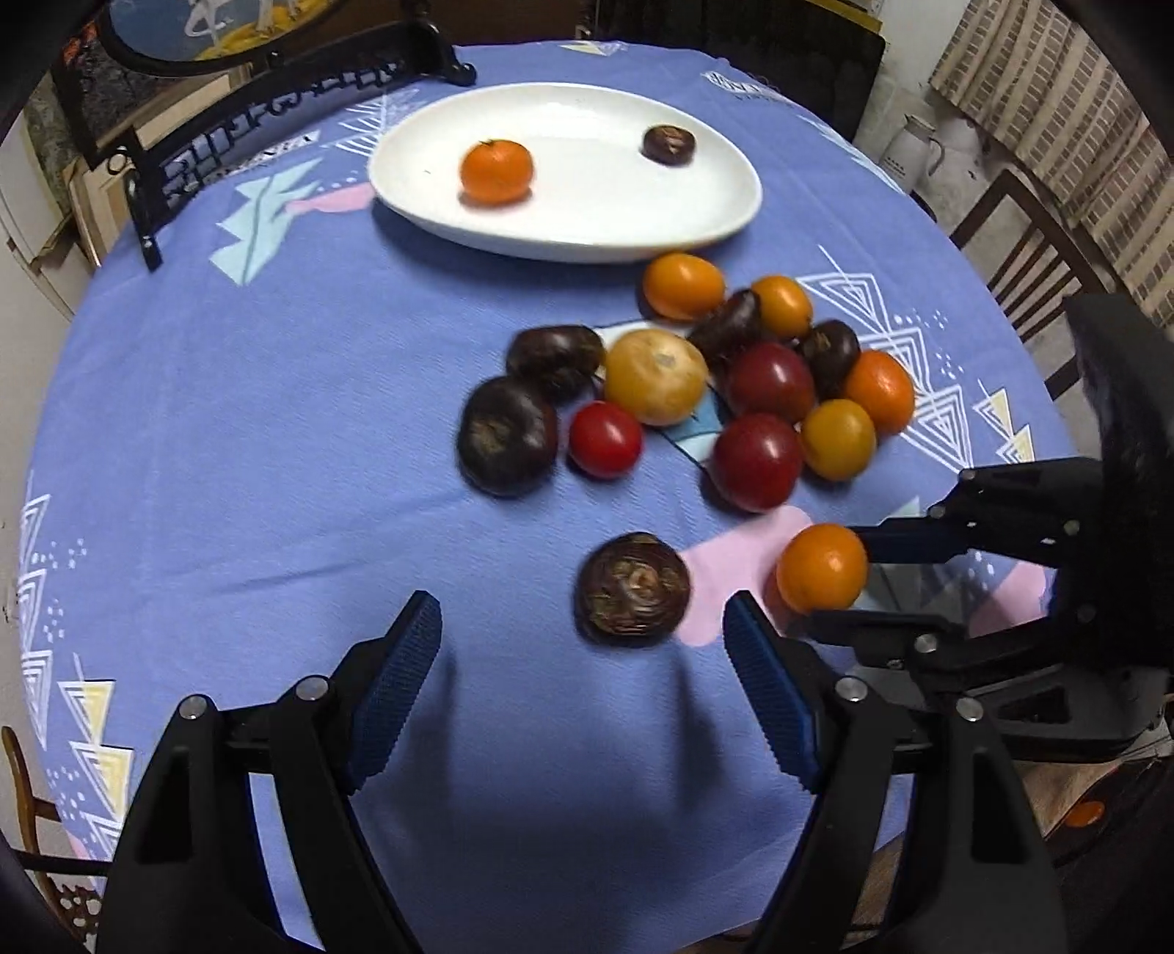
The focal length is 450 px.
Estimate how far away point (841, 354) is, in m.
0.17
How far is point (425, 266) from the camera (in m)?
0.22
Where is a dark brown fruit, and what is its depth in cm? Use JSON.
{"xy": [507, 439], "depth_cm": 15.4}
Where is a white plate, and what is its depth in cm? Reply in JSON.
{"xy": [601, 203], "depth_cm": 24.1}
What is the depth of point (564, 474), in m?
0.18
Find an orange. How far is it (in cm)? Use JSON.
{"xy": [821, 571], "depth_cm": 14.0}
